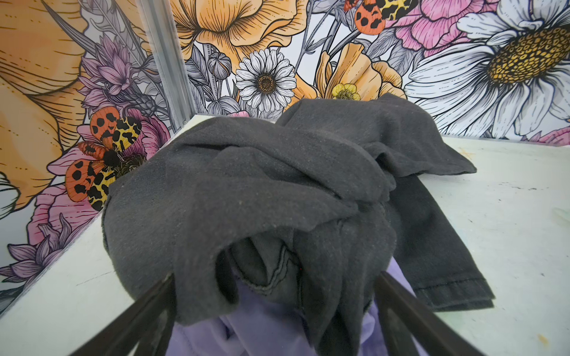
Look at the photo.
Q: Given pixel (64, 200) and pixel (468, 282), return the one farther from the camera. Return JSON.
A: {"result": "pixel (64, 200)"}
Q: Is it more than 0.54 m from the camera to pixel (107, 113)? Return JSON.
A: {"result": false}
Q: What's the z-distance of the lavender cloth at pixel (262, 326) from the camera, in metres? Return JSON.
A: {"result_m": 0.116}
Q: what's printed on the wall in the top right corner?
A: a big white daisy
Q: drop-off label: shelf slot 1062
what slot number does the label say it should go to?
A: slot 1062
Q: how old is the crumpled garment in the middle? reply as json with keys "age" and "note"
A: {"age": null, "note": "can't tell how old it is from a photo"}
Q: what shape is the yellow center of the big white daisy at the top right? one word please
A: oval
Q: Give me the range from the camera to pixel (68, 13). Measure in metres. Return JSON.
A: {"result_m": 0.242}
